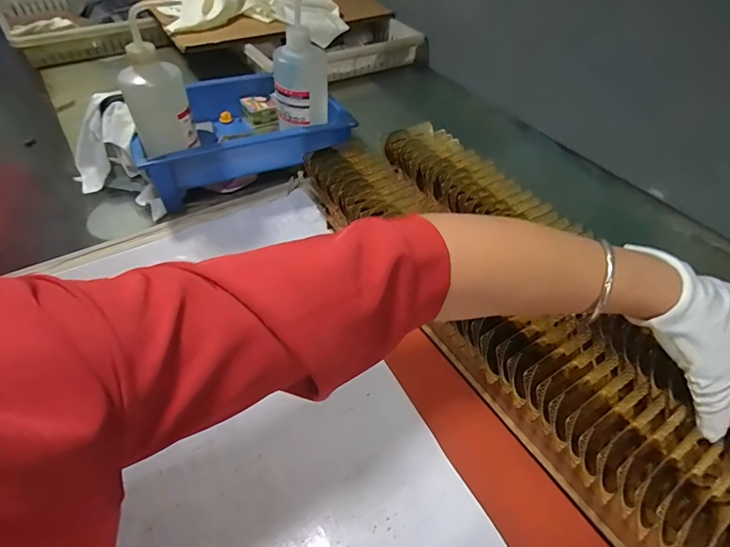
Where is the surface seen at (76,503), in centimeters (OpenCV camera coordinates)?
(-9.3, 7.4, 13.1)

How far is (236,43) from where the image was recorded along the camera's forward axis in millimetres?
920

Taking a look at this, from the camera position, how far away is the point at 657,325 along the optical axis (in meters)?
0.298

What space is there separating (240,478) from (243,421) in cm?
4.9

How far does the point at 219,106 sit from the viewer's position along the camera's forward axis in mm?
728

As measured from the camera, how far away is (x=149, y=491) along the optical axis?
1.117ft

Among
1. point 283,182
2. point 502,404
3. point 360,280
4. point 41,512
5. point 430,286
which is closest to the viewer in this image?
point 41,512

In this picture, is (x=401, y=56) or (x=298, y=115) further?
(x=401, y=56)

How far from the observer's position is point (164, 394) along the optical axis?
6.51 inches

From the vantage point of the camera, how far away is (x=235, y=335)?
0.179 m

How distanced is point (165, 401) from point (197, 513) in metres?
0.228

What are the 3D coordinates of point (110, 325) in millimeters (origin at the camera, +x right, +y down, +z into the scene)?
(-96, 20, 155)

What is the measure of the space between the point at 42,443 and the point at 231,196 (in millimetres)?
563

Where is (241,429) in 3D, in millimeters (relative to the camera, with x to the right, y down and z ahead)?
(-113, 144, 377)

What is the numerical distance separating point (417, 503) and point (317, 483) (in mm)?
87

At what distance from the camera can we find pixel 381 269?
0.219 m

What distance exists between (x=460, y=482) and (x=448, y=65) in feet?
2.943

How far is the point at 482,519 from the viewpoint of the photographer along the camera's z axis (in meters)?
0.342

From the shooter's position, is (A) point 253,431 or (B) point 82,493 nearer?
(B) point 82,493

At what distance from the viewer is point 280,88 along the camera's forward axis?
58.0 cm

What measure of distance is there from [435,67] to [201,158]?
0.668 metres

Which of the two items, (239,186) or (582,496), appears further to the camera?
(239,186)

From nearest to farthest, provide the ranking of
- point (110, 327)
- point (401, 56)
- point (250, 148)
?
point (110, 327), point (250, 148), point (401, 56)
